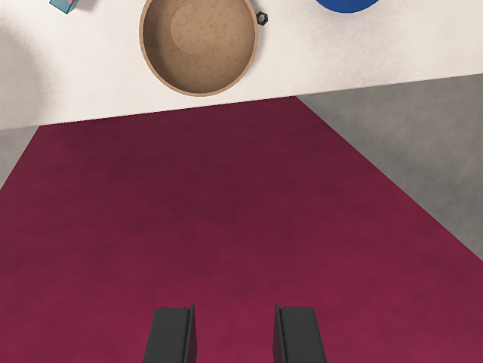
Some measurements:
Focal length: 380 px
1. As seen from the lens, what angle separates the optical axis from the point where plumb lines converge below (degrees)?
approximately 32 degrees
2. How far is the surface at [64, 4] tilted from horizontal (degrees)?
approximately 1 degree
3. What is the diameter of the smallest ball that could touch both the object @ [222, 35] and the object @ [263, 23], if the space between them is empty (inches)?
approximately 0.8 in
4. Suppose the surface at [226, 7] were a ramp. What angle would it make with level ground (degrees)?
approximately 47 degrees
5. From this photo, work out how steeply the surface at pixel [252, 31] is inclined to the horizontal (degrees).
approximately 82 degrees
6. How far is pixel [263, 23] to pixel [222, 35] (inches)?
approximately 1.5 in
